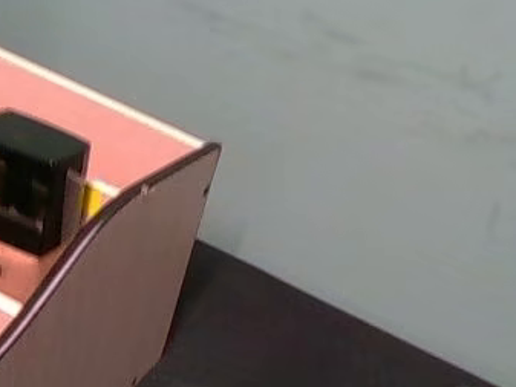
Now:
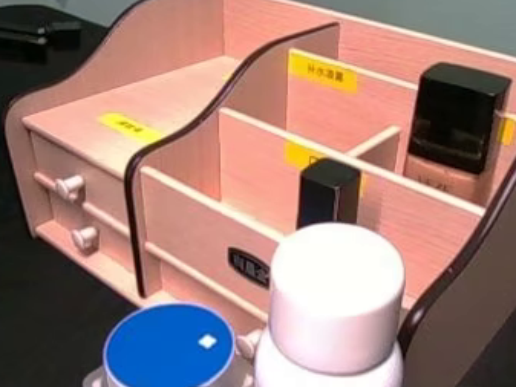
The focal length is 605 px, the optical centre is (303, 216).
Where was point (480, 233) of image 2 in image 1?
[1, 345]
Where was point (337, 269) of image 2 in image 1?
out of view
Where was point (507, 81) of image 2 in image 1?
[84, 144]
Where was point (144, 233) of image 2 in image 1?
out of view
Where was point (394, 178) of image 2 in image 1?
out of view
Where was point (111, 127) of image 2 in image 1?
out of view
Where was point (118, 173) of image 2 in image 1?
out of view
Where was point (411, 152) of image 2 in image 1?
out of view
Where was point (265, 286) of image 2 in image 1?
out of view
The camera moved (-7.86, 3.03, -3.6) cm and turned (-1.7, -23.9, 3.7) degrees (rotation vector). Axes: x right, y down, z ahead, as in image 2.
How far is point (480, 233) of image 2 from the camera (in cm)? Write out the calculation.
In image 1: (1, 345)
Lens distortion: small
Corrected for the turn = (1, 345) rotated by (1.7, 23.9, -3.7) degrees = (283, 323)
Parallax in x = 283 - 480 = -197 px
Pixels from centre = 283 - 303 = -20 px
Depth = (focal length · move right - pixels from centre · move ahead) / parallax = (605 · (-7.86) - (-20) · (-3.6)) / (-197) = (-4755.3 - 72) / (-197) = -4827.3 / (-197) = 24.5 cm
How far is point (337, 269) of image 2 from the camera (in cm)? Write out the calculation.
In image 1: out of view, so can't triangulate
Depth ≈ 15.7 cm
